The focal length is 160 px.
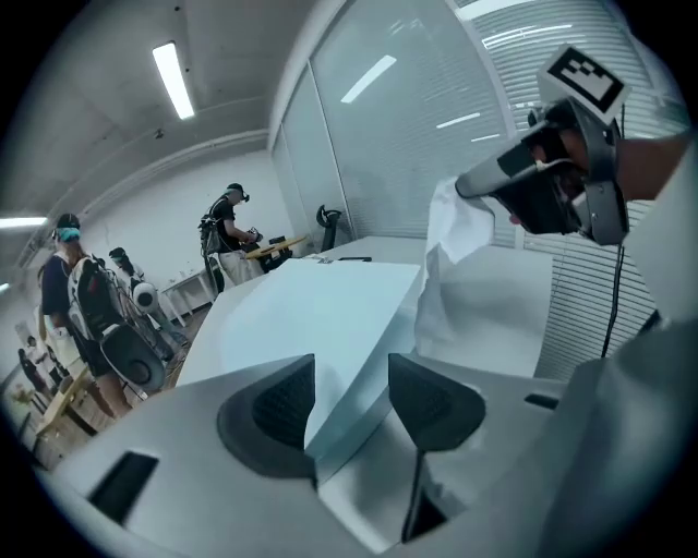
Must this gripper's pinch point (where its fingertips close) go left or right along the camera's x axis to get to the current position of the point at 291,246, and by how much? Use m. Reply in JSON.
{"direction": "left", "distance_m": 1.208}

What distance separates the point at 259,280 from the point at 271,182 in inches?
115.12

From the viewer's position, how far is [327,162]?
1199 mm

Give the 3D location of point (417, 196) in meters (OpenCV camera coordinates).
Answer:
(0.318, -0.386, 0.727)

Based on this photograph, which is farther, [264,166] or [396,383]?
[264,166]

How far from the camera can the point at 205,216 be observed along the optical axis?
1.245m

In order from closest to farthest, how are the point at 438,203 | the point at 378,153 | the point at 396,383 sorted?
the point at 396,383 < the point at 438,203 < the point at 378,153

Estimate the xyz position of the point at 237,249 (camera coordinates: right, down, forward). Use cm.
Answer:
(-116.8, -27.3, 147.1)

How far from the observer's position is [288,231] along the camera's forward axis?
10.247 feet

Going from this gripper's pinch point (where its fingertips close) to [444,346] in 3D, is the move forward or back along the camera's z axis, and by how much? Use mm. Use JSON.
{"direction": "forward", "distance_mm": 107}

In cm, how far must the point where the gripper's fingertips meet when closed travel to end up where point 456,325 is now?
22.0

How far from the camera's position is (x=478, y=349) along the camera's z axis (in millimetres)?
191

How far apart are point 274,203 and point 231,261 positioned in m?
1.962

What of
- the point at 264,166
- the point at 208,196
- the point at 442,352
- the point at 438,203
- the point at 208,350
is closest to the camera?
the point at 438,203

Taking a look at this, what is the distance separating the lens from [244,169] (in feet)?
8.125

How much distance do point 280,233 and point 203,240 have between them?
188.3 centimetres

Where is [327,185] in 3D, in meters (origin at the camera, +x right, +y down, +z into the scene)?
(-0.214, -0.802, 1.349)

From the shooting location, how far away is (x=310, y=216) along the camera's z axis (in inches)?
78.76

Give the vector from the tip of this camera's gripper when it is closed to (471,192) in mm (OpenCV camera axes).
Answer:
(104, -132, 14)

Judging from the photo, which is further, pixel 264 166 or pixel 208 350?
pixel 264 166

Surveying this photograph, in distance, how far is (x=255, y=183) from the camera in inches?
103.91

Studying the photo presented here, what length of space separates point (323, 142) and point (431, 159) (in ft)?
3.239

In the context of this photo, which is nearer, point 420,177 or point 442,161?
point 442,161

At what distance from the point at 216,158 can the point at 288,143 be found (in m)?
1.840

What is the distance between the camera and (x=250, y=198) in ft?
8.718

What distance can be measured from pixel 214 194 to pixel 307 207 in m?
2.072

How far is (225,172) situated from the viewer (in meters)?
2.320
